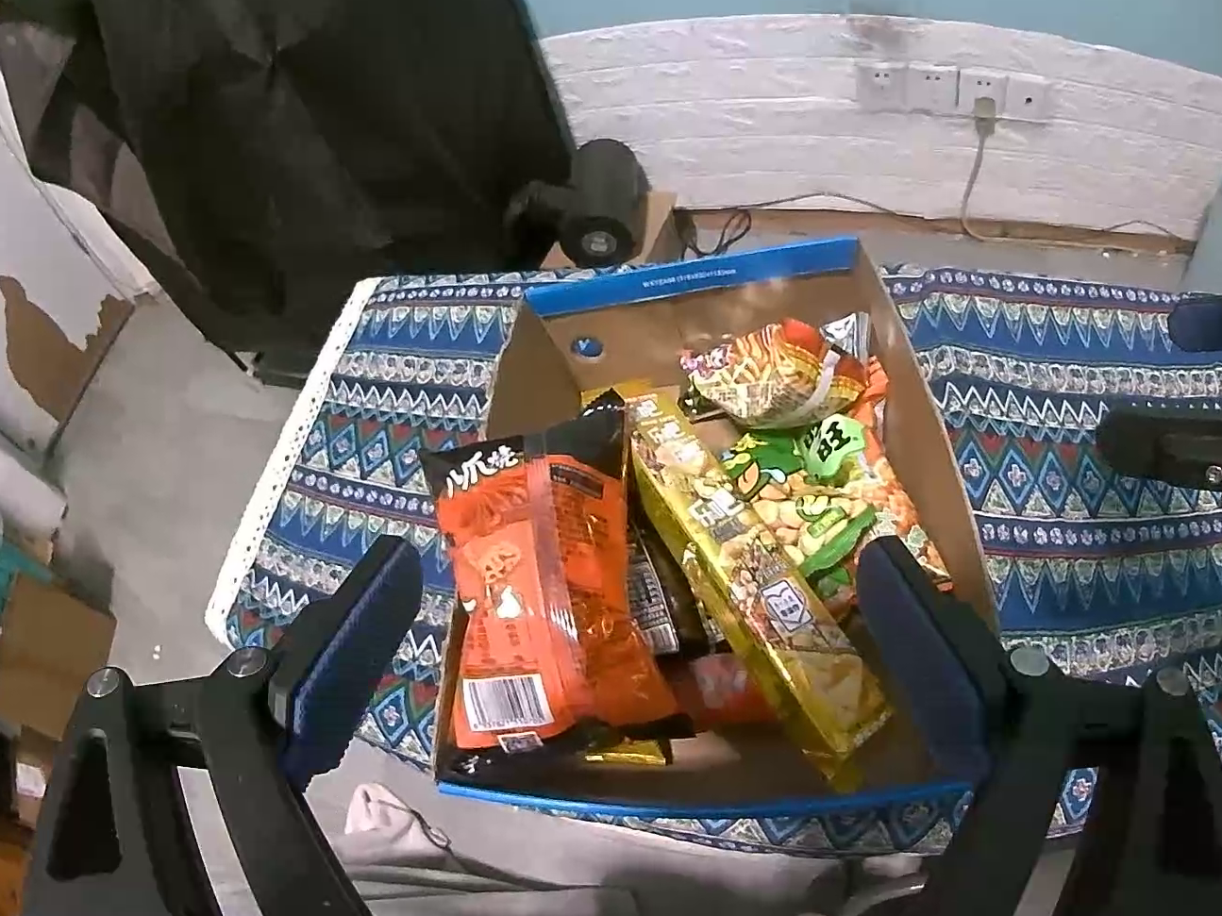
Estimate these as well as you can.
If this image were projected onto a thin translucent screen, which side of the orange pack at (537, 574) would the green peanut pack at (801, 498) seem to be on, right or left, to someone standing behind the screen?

left

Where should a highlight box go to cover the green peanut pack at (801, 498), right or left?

right

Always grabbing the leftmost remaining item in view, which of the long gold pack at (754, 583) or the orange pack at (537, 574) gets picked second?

the long gold pack

